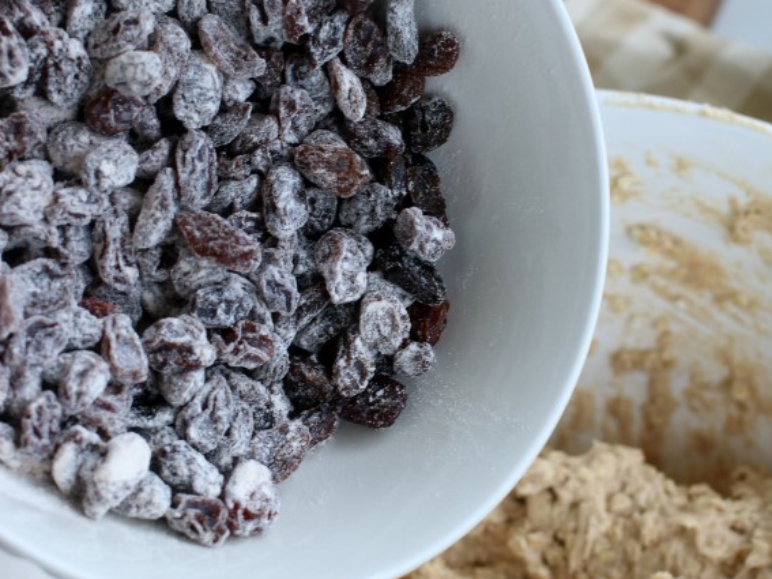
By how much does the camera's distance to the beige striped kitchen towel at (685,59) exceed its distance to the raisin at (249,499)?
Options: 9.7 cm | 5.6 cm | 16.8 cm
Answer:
16.8 cm
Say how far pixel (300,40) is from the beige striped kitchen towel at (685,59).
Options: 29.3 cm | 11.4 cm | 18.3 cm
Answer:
18.3 cm
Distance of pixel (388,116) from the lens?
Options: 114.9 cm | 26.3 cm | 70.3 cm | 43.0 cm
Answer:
43.0 cm
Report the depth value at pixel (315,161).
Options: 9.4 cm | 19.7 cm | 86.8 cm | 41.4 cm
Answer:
41.4 cm
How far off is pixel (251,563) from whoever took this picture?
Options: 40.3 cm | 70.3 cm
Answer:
40.3 cm
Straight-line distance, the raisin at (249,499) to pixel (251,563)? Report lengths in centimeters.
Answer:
1.3 cm.
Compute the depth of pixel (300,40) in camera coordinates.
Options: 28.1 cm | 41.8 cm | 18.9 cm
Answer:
41.8 cm
